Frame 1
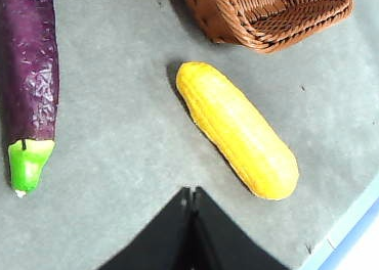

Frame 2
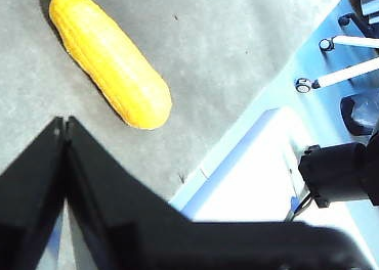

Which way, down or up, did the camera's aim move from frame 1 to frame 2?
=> Down
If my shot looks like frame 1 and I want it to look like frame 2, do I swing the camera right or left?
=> Right
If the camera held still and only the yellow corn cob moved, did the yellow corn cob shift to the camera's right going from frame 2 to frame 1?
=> Yes
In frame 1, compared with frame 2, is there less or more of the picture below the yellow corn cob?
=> Less
